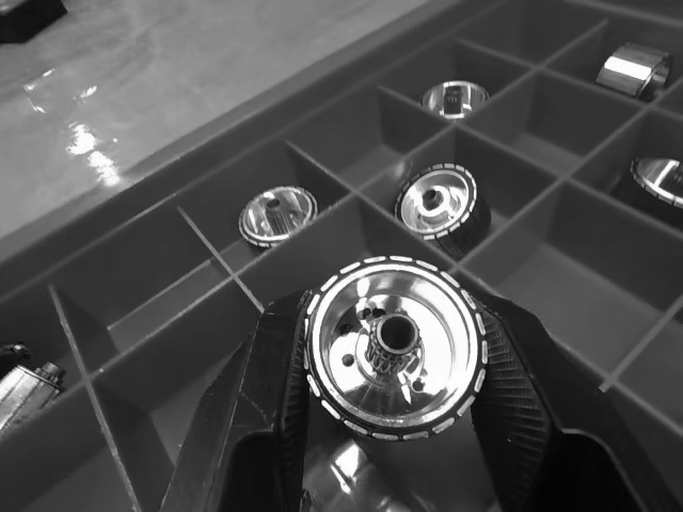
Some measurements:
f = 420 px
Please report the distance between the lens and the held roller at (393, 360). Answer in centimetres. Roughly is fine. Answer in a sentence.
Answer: Measured from the camera, the held roller at (393, 360) is 8 cm away.
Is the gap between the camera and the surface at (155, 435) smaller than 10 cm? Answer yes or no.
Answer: No
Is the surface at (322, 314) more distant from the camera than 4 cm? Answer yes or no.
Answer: Yes
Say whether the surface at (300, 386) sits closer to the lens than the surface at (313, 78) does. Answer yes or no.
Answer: Yes
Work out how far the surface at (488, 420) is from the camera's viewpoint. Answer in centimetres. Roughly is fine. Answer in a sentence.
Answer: From the viewpoint of this photo, the surface at (488, 420) is 8 cm away.
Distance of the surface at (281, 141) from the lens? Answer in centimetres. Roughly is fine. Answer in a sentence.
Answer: Along the camera's viewing axis, the surface at (281, 141) is 18 cm out.
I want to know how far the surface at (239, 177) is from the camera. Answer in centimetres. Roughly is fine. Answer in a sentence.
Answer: The camera's distance to the surface at (239, 177) comes out to 17 cm.
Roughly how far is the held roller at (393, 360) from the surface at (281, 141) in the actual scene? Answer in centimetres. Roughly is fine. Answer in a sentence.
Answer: The distance of the held roller at (393, 360) from the surface at (281, 141) is about 13 cm.
